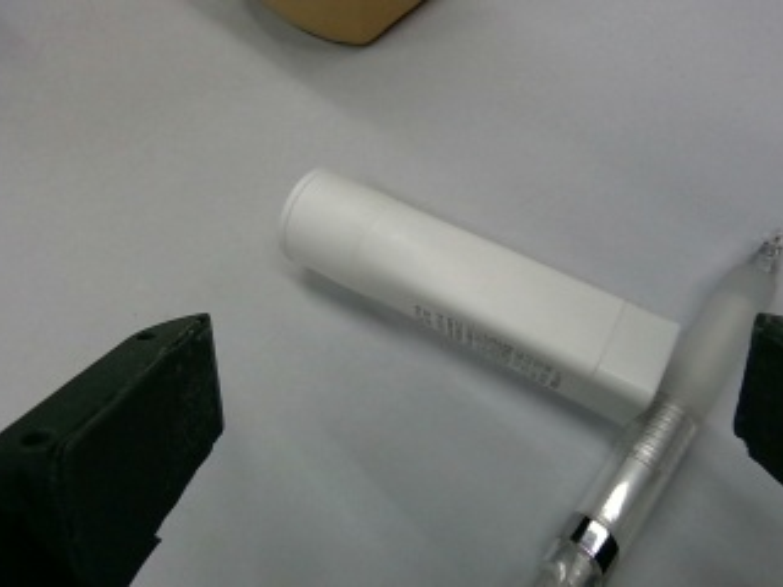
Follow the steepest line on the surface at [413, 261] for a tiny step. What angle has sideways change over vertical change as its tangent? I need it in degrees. 74°
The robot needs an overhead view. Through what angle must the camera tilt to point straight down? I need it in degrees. 28°
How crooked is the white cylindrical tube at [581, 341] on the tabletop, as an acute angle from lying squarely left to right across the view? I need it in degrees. 31°
